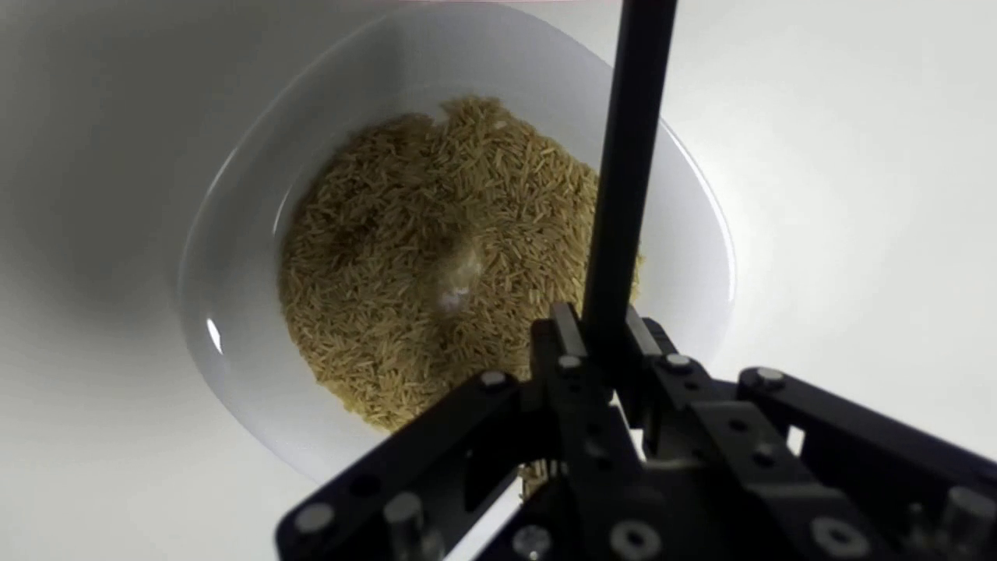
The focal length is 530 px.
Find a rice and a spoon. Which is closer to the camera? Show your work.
Rice: at (373, 312), depth ≈ 23.6 cm
Spoon: at (633, 147), depth ≈ 13.0 cm
Compare the depths: 13.0 < 23.6
Answer: spoon
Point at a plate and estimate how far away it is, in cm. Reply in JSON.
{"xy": [234, 234], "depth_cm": 21.4}
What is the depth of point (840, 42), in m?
0.245
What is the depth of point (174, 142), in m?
0.225
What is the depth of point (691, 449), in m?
0.103
